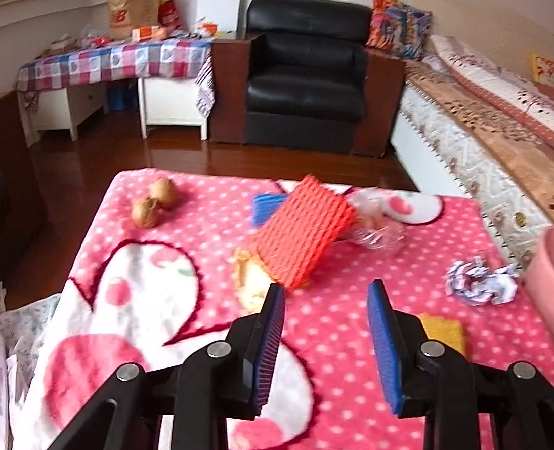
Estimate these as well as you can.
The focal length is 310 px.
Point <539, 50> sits 145.5cm from the camera.
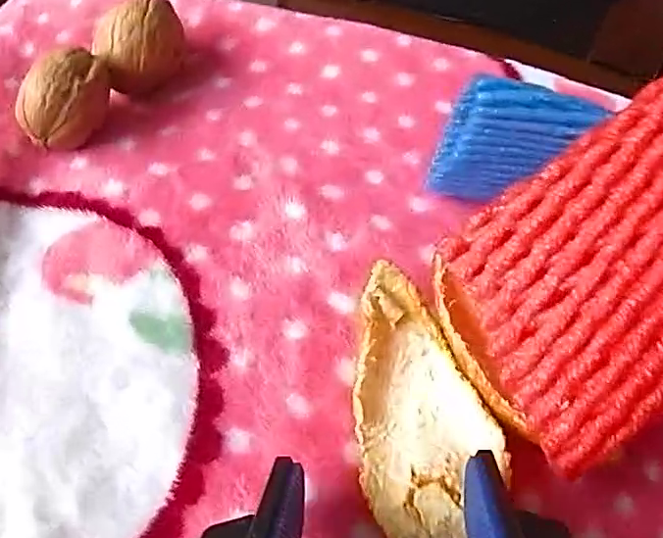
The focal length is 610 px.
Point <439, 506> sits 12.6cm from the camera.
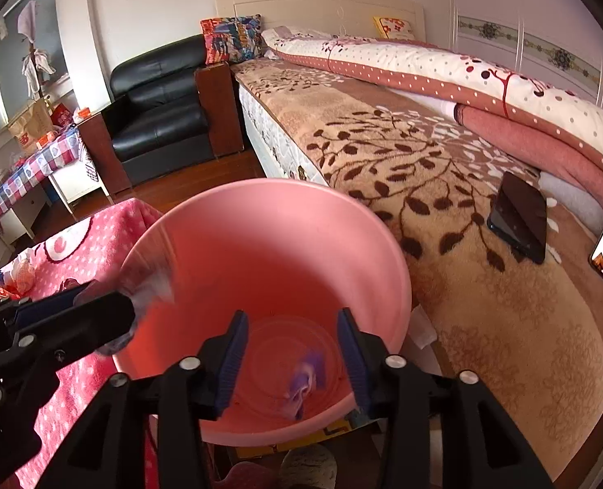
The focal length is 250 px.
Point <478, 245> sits 18.5cm from the camera.
